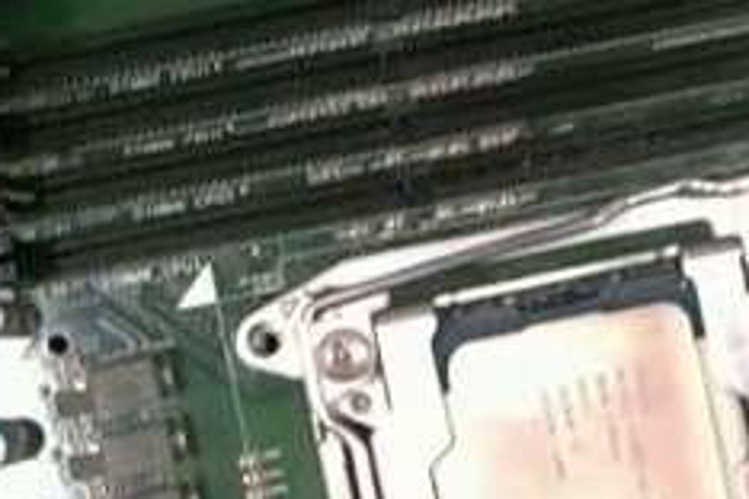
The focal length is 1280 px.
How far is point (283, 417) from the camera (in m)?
0.202
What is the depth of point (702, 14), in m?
0.204
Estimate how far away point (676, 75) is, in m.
0.204
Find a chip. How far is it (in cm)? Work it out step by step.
Location: (593, 449)
Endpoints: (442, 496), (718, 424)
Apparent size = √((718 - 442)² + (496 - 424)²) = 285 px
Real size ≈ 4.4 cm
Distance = focal length × real size / apparent size = 1280 × 4.4 / 285 = 19.8 cm
